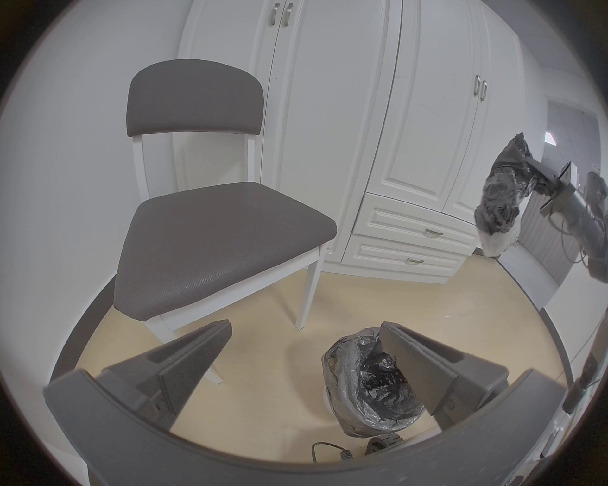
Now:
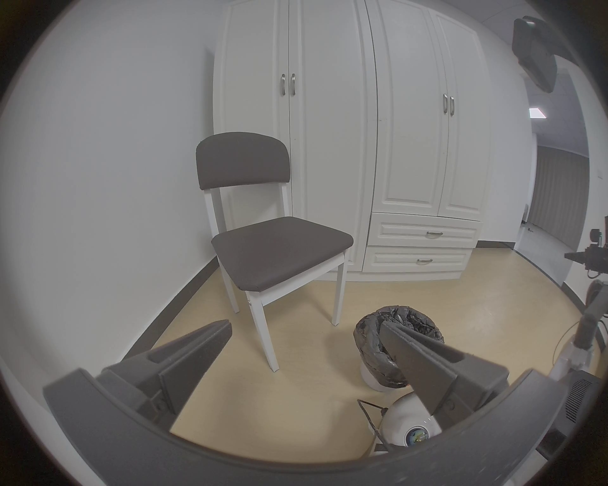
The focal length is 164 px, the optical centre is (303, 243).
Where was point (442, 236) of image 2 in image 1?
[441, 237]
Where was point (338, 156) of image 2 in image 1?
[333, 109]
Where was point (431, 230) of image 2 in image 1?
[431, 227]
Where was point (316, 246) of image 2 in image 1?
[272, 234]
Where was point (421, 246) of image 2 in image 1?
[415, 244]
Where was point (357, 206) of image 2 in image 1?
[349, 181]
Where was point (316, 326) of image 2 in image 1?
[276, 328]
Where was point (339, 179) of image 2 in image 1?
[330, 141]
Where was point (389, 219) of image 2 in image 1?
[385, 204]
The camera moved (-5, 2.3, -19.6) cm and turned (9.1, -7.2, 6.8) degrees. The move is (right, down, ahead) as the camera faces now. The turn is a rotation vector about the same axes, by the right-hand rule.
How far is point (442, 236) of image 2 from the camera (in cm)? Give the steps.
Same point in image 1: (441, 237)
Lens distortion: too large to triangulate
Estimated depth: about 77.5 cm
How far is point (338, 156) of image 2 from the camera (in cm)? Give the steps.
Same point in image 1: (333, 109)
Lens distortion: too large to triangulate
Estimated depth: about 68.8 cm
